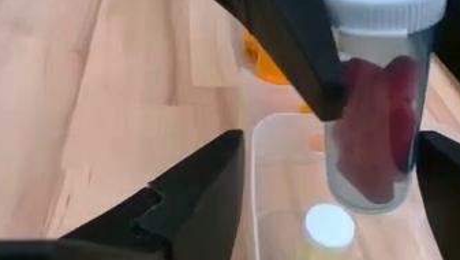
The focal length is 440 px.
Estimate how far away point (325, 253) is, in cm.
23.3
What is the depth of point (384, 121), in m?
0.088
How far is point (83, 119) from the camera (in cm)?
34.3
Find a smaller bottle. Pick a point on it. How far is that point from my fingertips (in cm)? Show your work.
Where the fingertips would meet: pixel (336, 146), depth ≈ 10.9 cm
Smaller bottle: pixel (329, 225), depth ≈ 23.8 cm
Forward = object depth - fingertip depth = 23.8 - 10.9 = 12.9 cm
Right of the fingertips ≈ 0.9 cm
Down from the fingertips ≈ 6.4 cm
Distance = √(forward² + right² + down²) = √(12.9² + 0.9² + 6.4²) = 14.4 cm
